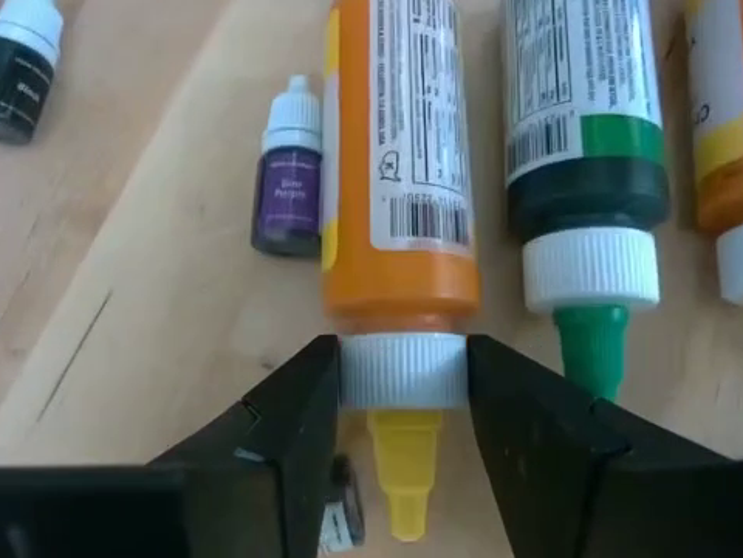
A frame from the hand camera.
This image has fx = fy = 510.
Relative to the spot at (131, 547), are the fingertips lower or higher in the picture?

higher

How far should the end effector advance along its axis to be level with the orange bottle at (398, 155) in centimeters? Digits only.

1.2

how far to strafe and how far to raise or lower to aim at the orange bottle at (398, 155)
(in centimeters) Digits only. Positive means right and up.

-0.4, +4.3

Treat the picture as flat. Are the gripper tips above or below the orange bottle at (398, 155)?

below

